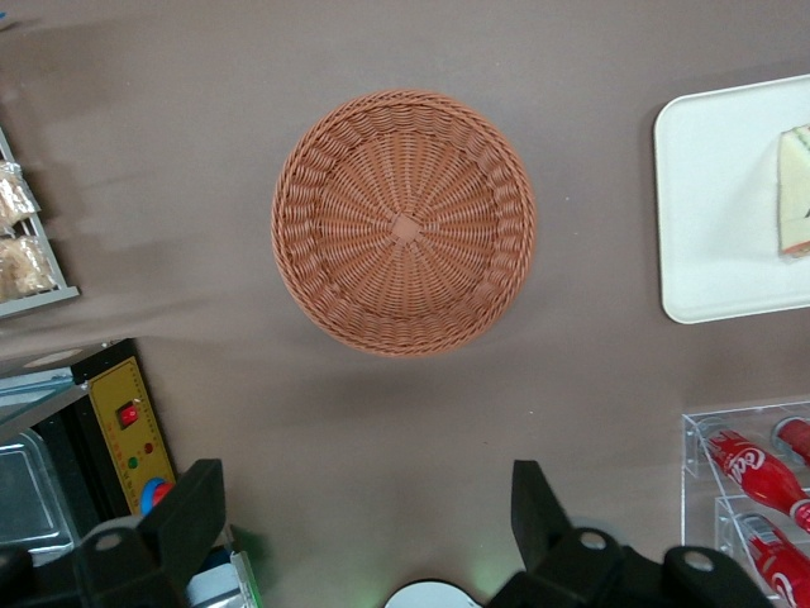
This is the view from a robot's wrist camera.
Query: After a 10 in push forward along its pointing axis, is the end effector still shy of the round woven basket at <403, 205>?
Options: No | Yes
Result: Yes
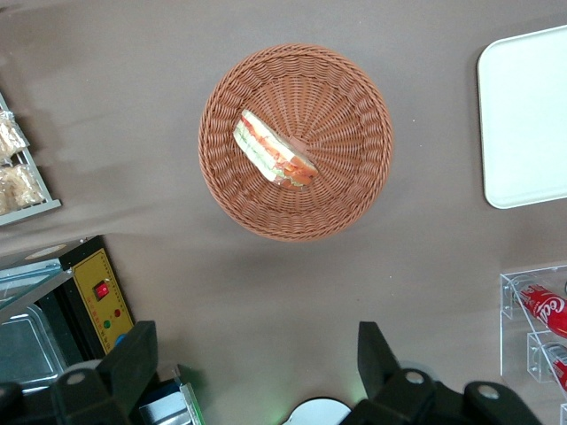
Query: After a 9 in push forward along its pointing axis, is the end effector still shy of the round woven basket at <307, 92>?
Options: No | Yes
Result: Yes
